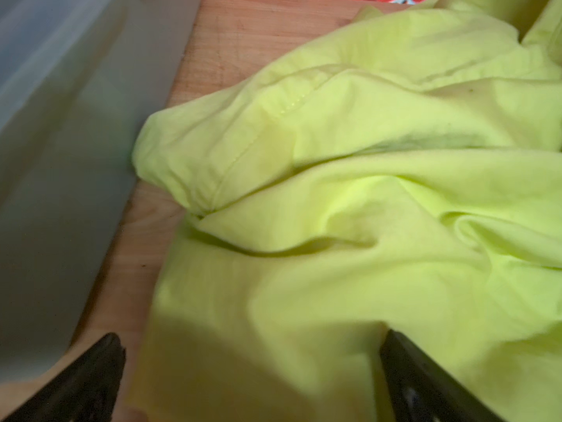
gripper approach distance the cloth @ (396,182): 3.4 centimeters
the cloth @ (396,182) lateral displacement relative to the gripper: right: 5.8 centimeters
